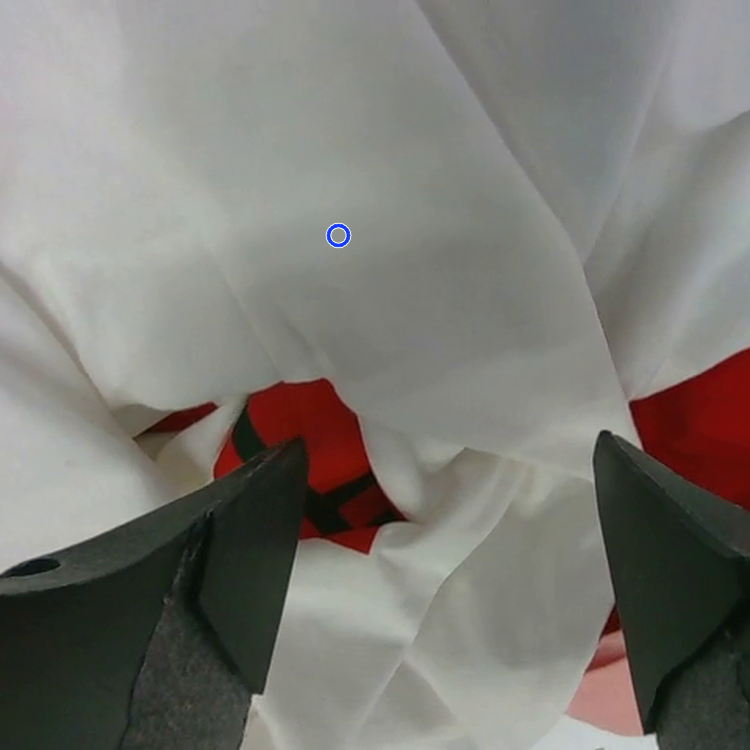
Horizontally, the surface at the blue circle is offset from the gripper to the left.
